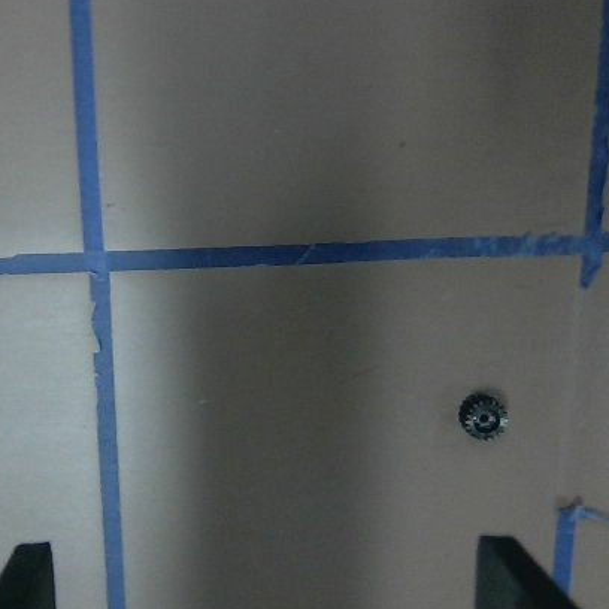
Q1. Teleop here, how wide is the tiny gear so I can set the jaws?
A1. Close to 1.0 inches.

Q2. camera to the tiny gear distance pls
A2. The camera is 13.9 inches from the tiny gear.

